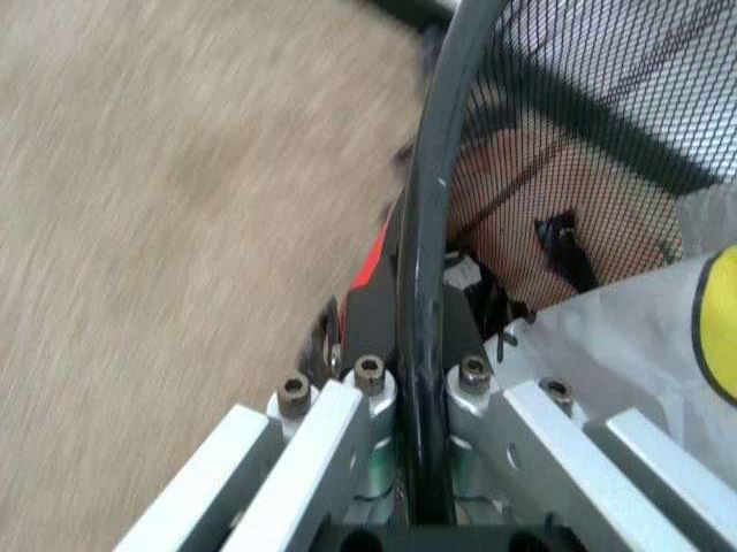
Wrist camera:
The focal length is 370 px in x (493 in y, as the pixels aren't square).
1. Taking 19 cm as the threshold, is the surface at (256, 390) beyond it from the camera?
yes
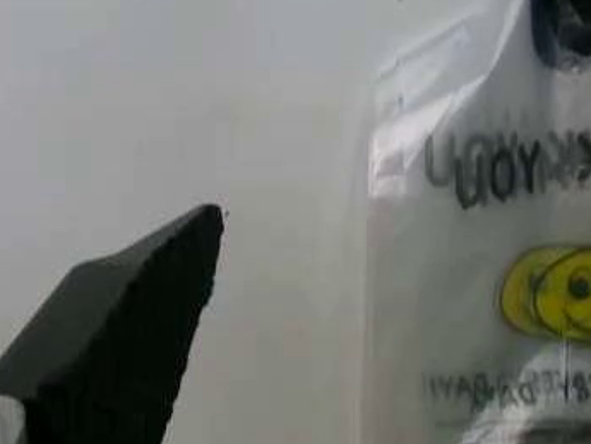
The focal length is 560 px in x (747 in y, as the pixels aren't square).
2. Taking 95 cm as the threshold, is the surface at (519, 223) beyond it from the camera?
no
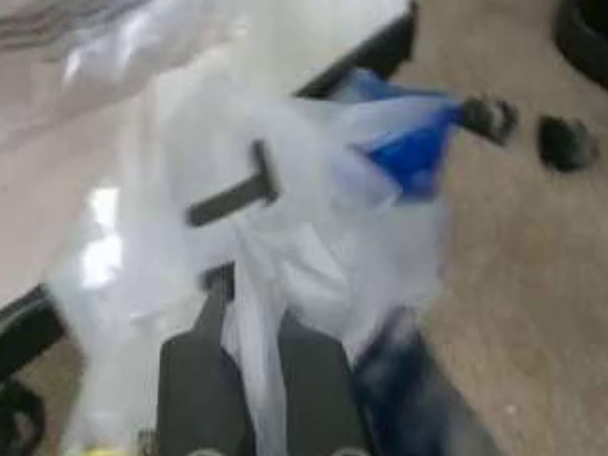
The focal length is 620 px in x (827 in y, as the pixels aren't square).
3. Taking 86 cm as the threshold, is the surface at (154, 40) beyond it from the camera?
no
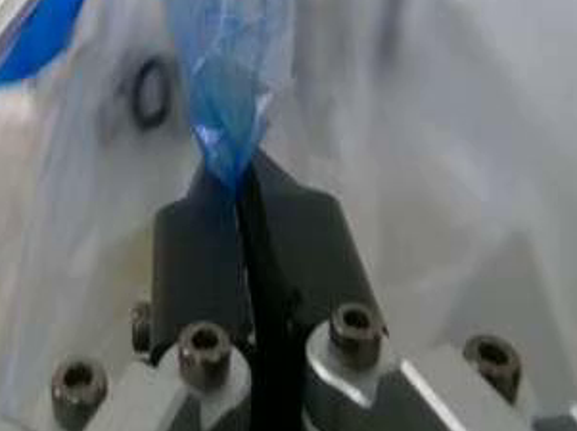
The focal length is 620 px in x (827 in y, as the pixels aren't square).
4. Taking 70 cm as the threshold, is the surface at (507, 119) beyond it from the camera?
no
